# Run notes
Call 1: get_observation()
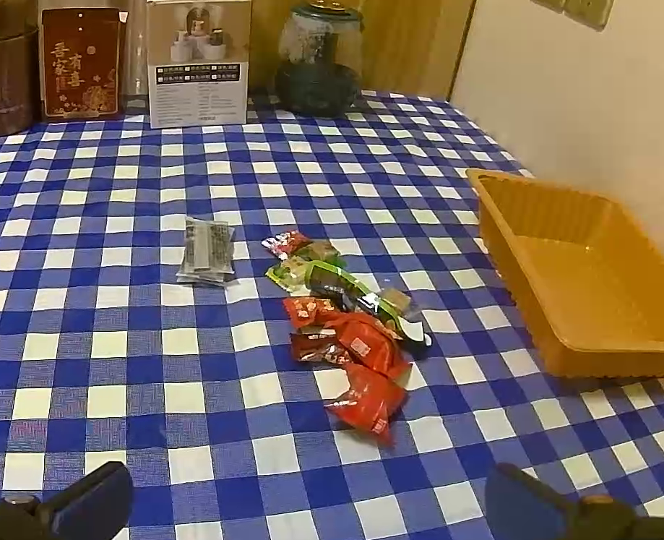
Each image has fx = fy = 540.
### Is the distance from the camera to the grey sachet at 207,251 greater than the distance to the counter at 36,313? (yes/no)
yes

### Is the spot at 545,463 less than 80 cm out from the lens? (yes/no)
yes

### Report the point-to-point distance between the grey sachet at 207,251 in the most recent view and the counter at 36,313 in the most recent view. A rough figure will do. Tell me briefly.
Close to 16 cm.

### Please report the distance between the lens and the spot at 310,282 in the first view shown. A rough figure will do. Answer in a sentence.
It's 45 cm away.

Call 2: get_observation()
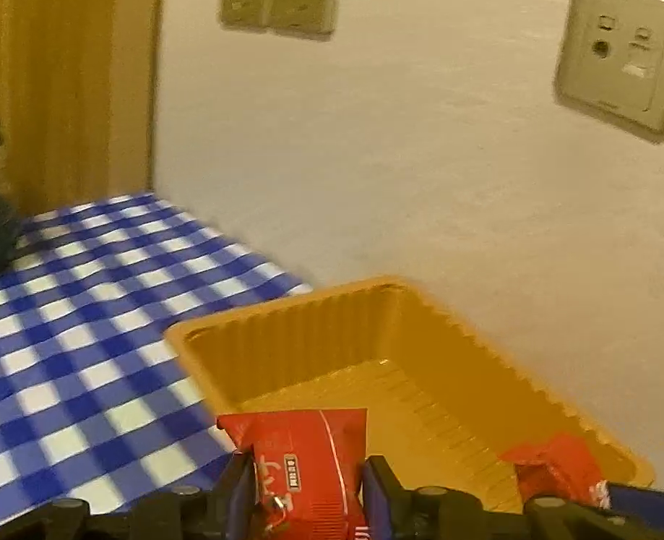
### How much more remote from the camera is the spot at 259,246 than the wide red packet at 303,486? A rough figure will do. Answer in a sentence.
Depth difference is 47 cm.

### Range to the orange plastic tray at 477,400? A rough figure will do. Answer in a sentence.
I'd estimate 39 cm.

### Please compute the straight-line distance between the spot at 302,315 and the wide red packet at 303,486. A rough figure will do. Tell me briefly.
About 27 cm, straight-line.

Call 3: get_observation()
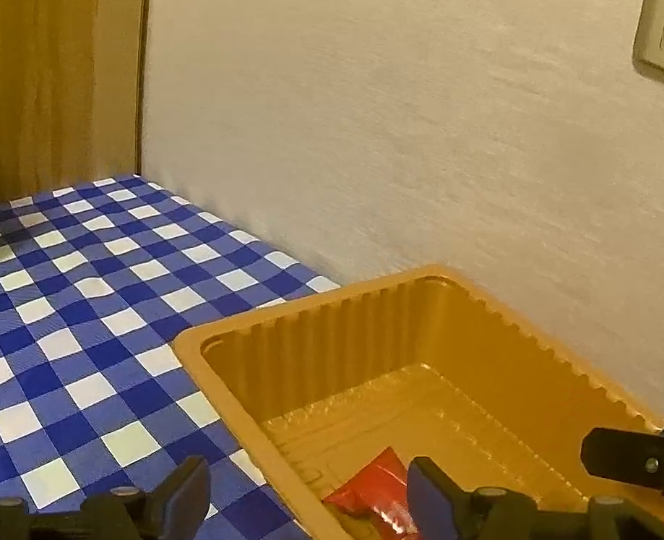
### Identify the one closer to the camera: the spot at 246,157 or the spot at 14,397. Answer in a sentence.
The nearer one is the spot at 14,397.

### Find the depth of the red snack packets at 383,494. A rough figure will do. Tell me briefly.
Approximately 25 cm.

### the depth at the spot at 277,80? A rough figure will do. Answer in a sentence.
It's roughly 47 cm from the lens.

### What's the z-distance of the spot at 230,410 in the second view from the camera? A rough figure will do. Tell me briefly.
About 29 cm.

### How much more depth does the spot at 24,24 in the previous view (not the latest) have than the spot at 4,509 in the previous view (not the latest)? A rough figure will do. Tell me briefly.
Around 24 cm, I think.

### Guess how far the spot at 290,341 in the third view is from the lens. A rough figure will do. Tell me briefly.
32 cm from the camera.

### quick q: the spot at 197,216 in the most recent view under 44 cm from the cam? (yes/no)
no

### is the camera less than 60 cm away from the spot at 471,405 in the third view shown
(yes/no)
yes

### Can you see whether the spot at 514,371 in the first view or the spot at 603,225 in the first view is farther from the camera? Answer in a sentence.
The spot at 603,225 in the first view lies farther out.

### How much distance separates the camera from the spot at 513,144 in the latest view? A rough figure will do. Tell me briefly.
Around 34 cm.

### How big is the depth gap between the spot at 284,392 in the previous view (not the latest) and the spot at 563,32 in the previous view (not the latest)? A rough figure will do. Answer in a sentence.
It's 9 cm farther away.

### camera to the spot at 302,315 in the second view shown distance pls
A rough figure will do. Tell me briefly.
40 cm from the camera.

